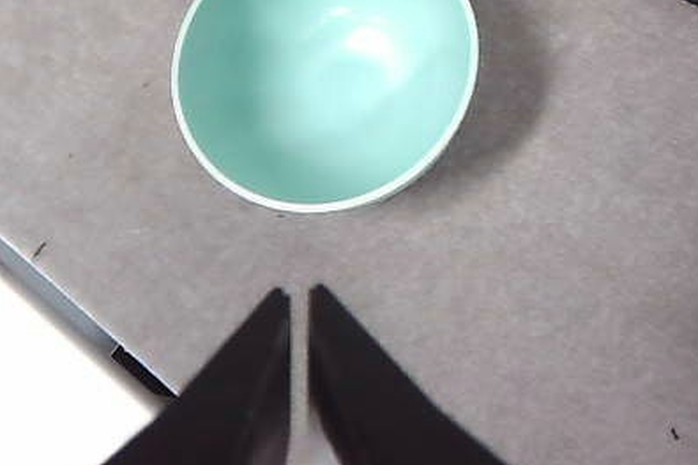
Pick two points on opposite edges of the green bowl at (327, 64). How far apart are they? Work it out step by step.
True size ≈ 11.9 cm
Opposite edges: (172, 66), (477, 66)
Size in pixels = 477 − 172 = 305 px
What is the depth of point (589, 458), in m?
0.289
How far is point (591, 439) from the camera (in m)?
0.290
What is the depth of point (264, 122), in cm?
34.9
